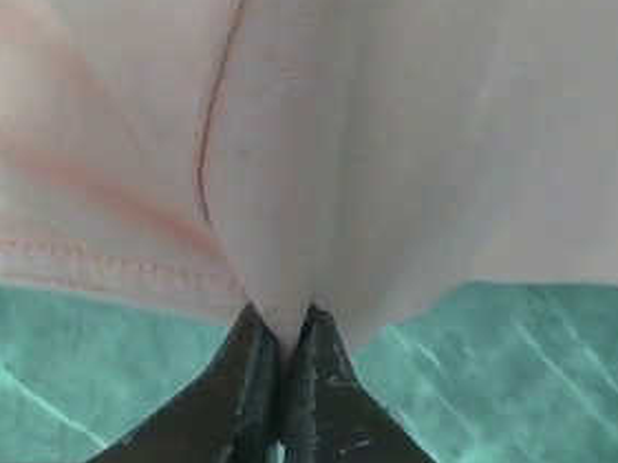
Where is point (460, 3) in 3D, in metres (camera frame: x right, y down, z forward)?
(0.027, -0.041, 0.156)

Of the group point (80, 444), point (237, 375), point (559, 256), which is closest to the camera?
point (237, 375)

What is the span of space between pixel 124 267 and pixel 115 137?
30mm

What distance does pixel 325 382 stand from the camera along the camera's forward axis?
0.348 feet

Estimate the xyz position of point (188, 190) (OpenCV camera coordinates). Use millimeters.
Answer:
(-24, -8, 174)

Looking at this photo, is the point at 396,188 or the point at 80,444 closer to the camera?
the point at 396,188

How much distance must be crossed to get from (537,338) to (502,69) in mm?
72

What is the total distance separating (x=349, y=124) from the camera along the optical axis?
15.9 centimetres

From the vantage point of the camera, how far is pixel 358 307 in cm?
17.6

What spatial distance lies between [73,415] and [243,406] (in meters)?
0.131

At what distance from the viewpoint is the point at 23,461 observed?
22.3cm

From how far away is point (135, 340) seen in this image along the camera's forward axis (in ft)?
0.672

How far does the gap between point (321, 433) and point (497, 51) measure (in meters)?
0.097

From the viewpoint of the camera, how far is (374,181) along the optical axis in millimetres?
165

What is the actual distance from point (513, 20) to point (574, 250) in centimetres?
5.6

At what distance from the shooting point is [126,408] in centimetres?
21.5

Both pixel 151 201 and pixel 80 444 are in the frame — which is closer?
pixel 151 201

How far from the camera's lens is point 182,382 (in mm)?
211

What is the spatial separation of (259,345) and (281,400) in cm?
1.5

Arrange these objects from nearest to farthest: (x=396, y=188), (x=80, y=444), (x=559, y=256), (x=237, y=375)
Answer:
(x=237, y=375) → (x=396, y=188) → (x=559, y=256) → (x=80, y=444)

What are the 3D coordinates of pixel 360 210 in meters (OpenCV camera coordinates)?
(0.010, -0.004, 0.166)

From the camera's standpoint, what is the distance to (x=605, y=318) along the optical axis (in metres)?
0.203
